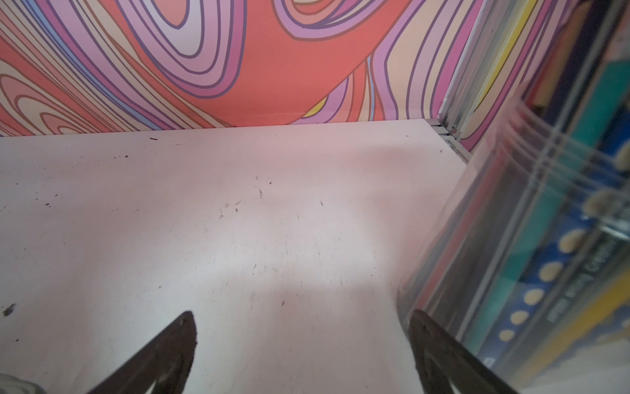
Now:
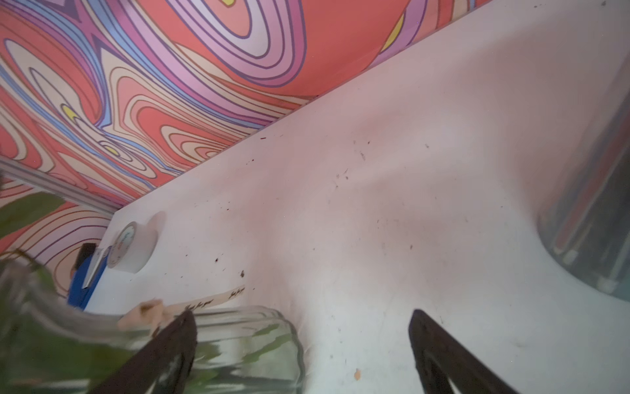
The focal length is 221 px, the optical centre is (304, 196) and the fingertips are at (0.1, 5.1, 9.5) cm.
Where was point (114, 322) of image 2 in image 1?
out of view
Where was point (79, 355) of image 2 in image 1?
out of view
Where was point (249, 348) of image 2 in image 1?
out of view
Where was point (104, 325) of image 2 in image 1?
out of view
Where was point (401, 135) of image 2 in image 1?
[302, 186]
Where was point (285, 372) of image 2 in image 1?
out of view
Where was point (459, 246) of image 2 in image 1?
[331, 309]
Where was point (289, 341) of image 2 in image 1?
out of view
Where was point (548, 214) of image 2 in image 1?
[407, 288]
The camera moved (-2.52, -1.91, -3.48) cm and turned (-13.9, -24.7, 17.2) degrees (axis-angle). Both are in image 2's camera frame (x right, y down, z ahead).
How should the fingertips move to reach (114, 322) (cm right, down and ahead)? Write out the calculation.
Same point in image 1: out of view, so can't triangulate
Depth by eye ~ 12.5 cm
Right of the camera ~ -10.7 cm
Down from the camera ~ 6.7 cm
Offset = (right, down, depth) - fingertips = (-10.7, 6.7, 12.5) - (0.1, 5.1, 9.5) = (-10.8, 1.6, 3.0) cm
Between the fingers? no
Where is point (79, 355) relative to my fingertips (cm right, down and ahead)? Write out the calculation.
Same point in image 1: out of view, so can't triangulate
Depth by eye ~ 10.7 cm
Right of the camera ~ -10.9 cm
Down from the camera ~ 7.2 cm
Offset = (right, down, depth) - fingertips = (-10.9, 7.2, 10.7) - (0.1, 5.1, 9.5) = (-11.0, 2.1, 1.2) cm
Between the fingers? no
